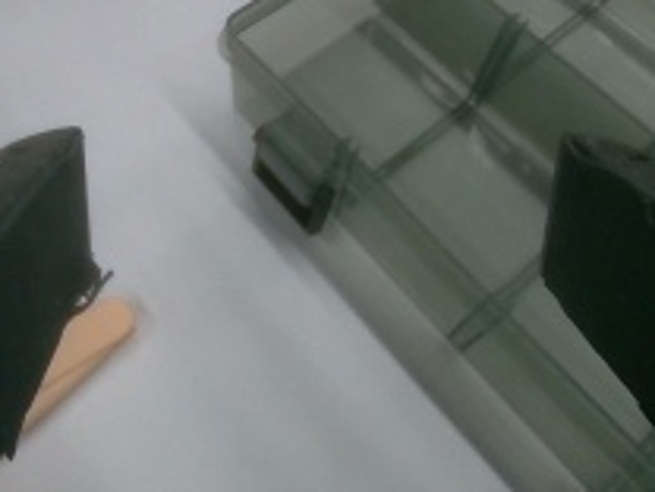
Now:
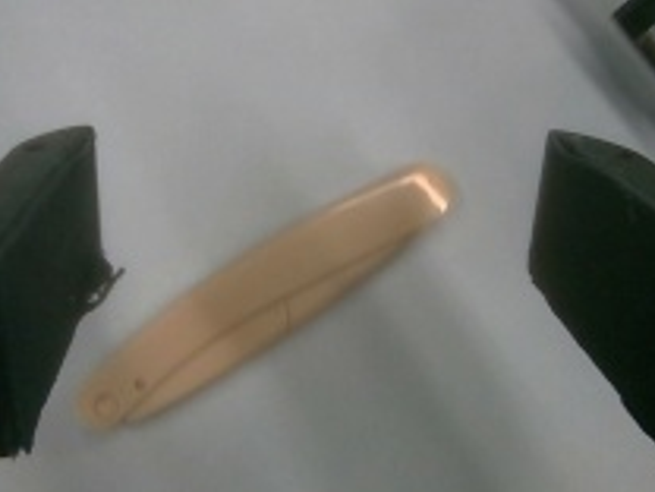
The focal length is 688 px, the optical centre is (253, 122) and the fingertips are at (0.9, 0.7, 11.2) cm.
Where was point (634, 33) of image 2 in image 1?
[266, 180]
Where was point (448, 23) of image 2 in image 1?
[143, 190]
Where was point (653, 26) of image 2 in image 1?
[269, 176]
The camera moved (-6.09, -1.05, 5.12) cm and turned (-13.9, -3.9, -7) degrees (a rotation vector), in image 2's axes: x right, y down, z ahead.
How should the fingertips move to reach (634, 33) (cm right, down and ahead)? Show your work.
Same point in image 1: (266, 180)
Lens distortion: small
Without the rotation = (266, 180) rotated by (13.9, 3.9, 7) degrees = (316, 16)
Parallax in x = 316 - 634 = -318 px
Pixels from centre = 316 - 253 = 63 px
Depth = (focal length · move right - pixels from centre · move ahead) / parallax = (688 · (-6.09) - 63 · 5.12) / (-318) = (-4189.92 - 322.56) / (-318) = -4512.48 / (-318) = 14.2 cm
Right of the camera = (x - centre x) · depth / focal length = (634 - 253) · 14.2 / 688 = 7.9 cm
Down from the camera = (y - centre y) · depth / focal length = (33 - 122) · 14.2 / 688 = -1.8 cm
From the fingertips = (right, down, depth) - fingertips = (7.9, -1.8, 14.2) - (0.9, 0.7, 11.2) = (7.0, -2.5, 3.0) cm
Between the fingers? no
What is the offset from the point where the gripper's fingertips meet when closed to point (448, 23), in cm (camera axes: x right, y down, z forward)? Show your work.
Same point in image 1: (143, 190)
Lens distortion: small
Without the rotation = (143, 190) rotated by (13.9, 3.9, 7) degrees = (193, 12)
Parallax in x = 193 - 448 = -255 px
Pixels from centre = 193 - 253 = -60 px
Depth = (focal length · move right - pixels from centre · move ahead) / parallax = (688 · (-6.09) - (-60) · 5.12) / (-255) = (-4189.92 - (-307.2)) / (-255) = -3882.72 / (-255) = 15.2 cm
Right of the camera = (x - centre x) · depth / focal length = (448 - 253) · 15.2 / 688 = 4.3 cm
Down from the camera = (y - centre y) · depth / focal length = (23 - 122) · 15.2 / 688 = -2.2 cm
From the fingertips = (right, down, depth) - fingertips = (4.3, -2.2, 15.2) - (0.9, 0.7, 11.2) = (3.4, -2.9, 4.0) cm
Between the fingers? no
